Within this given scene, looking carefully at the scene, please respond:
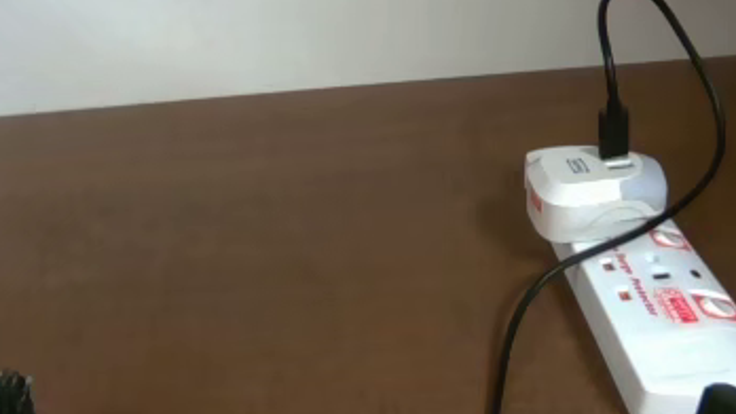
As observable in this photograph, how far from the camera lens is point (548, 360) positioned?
33.2 cm

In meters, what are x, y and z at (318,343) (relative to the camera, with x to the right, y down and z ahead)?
(-0.025, 0.068, 0.351)

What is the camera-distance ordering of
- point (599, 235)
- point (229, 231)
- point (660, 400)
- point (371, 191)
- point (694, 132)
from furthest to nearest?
point (694, 132)
point (371, 191)
point (229, 231)
point (599, 235)
point (660, 400)

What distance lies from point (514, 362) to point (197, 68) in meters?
0.400

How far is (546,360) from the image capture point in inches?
13.07

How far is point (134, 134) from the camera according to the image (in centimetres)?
56.5

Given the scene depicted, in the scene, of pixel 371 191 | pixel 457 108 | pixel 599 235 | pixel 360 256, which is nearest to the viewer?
pixel 599 235

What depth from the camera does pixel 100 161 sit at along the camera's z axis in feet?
1.735

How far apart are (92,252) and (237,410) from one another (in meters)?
0.171

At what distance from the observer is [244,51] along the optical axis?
0.596 metres

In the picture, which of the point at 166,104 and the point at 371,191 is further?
the point at 166,104

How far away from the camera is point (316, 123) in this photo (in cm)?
56.5

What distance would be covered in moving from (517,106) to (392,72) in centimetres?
11.9

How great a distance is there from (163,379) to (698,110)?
446 millimetres

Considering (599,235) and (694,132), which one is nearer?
(599,235)

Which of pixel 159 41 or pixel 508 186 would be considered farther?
pixel 159 41

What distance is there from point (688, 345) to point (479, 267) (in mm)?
124

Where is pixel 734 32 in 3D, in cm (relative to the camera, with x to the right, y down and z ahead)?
(33.8, -16.1, 61.8)

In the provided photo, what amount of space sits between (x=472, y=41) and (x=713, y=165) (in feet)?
0.777

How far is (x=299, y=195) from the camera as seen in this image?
47.0 cm

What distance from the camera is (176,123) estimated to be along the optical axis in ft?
1.902

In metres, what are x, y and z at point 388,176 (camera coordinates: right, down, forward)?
(0.014, -0.022, 0.485)

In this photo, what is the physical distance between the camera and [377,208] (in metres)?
0.451
